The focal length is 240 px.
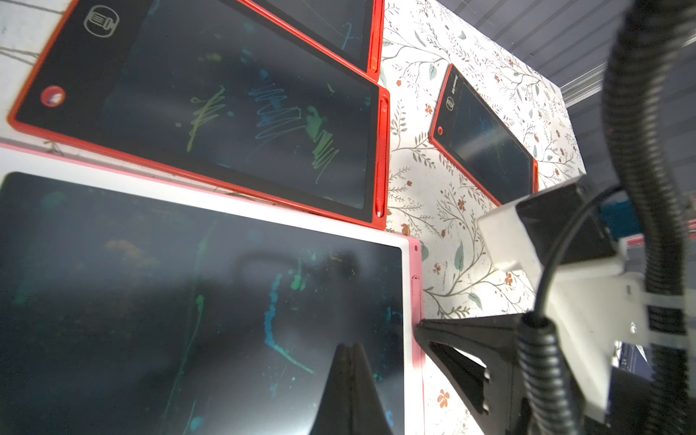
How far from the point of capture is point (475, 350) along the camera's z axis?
0.142 m

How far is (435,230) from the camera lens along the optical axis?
0.249 metres

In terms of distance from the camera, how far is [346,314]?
0.176m

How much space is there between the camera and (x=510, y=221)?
0.111 m

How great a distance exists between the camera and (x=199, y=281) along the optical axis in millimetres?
136

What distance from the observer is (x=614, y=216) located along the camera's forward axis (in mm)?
90

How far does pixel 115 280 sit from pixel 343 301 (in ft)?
0.418

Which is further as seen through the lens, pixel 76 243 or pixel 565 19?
pixel 565 19

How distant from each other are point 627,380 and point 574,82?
0.757 meters

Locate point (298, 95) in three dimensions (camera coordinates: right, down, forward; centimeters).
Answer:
(-4.0, -9.2, 19.7)

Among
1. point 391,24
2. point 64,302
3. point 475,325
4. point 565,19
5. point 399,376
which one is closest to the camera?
point 64,302

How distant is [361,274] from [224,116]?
0.468ft

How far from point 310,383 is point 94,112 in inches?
7.40

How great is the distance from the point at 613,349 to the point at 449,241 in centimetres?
15.4

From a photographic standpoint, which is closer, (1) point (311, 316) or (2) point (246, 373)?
(2) point (246, 373)

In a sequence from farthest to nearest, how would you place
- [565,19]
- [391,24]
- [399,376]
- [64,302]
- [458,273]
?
1. [565,19]
2. [391,24]
3. [458,273]
4. [399,376]
5. [64,302]

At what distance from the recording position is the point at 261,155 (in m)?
0.170

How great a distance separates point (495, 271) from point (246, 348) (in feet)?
0.892

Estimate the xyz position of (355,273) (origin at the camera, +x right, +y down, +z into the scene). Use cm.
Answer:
(0.6, 4.0, 18.7)

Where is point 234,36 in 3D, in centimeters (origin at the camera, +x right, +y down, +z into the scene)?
(-8.4, -12.6, 18.0)

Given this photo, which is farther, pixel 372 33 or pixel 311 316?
pixel 372 33

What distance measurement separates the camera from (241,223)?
15.7 cm

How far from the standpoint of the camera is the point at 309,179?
185 mm
